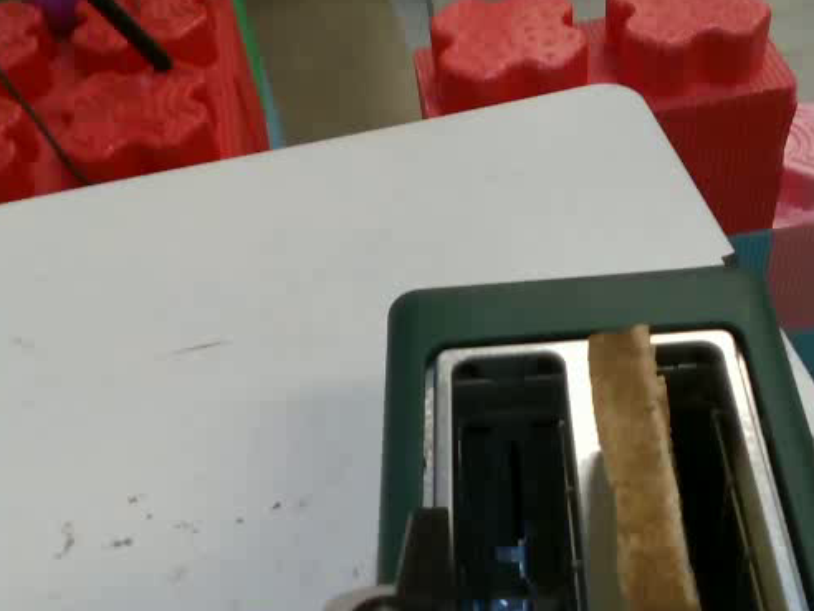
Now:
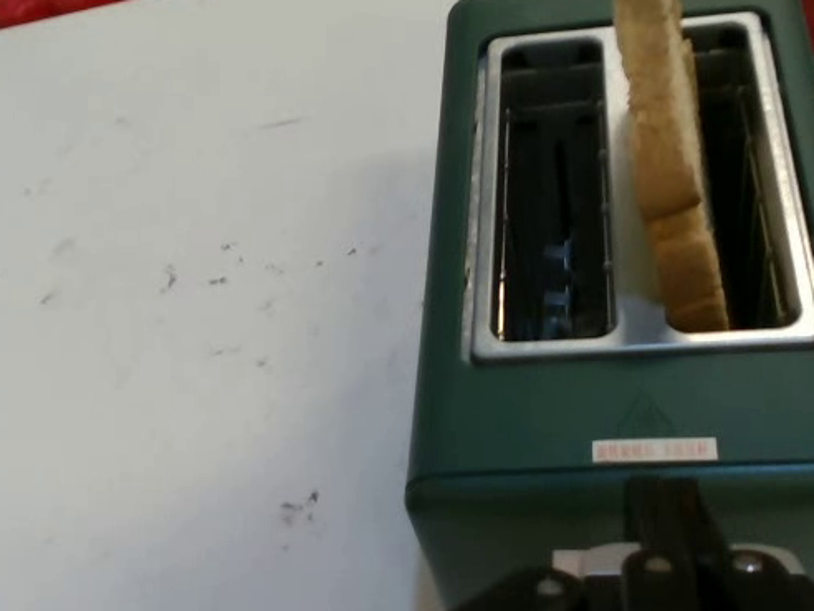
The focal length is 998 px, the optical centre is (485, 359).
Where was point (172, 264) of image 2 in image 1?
[71, 521]
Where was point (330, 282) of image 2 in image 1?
[251, 544]
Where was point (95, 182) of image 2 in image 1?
out of view
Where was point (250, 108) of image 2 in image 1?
[165, 329]
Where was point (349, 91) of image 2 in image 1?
[275, 312]
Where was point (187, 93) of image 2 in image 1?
[96, 310]
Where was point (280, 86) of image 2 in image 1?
[199, 304]
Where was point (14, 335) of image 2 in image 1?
out of view
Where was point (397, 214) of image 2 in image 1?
[327, 460]
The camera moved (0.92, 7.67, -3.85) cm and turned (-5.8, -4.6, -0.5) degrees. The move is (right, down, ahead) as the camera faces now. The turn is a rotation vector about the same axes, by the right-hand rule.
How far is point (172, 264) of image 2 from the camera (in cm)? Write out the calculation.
In image 1: (71, 521)
Lens distortion: small
Without the rotation = (71, 521) rotated by (5.8, 4.6, 0.5) degrees = (165, 412)
Disparity in y = 412 - 264 = 148 px
Pixels from centre = 412 - 359 = 53 px
Depth = (focal length * move down - pixels from centre * move ahead) / disparity = (998 * 7.67 - 53 * (-3.85)) / 148 = (7654.66 - (-204.05)) / 148 = 7858.71 / 148 = 53.1 cm
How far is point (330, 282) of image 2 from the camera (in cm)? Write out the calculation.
In image 1: (251, 544)
Lens distortion: small
Without the rotation = (251, 544) rotated by (5.8, 4.6, 0.5) degrees = (336, 437)
Disparity in y = 437 - 282 = 155 px
Pixels from centre = 437 - 359 = 78 px
Depth = (focal length * move down - pixels from centre * move ahead) / disparity = (998 * 7.67 - 78 * (-3.85)) / 155 = (7654.66 - (-300.3)) / 155 = 7954.96 / 155 = 51.3 cm
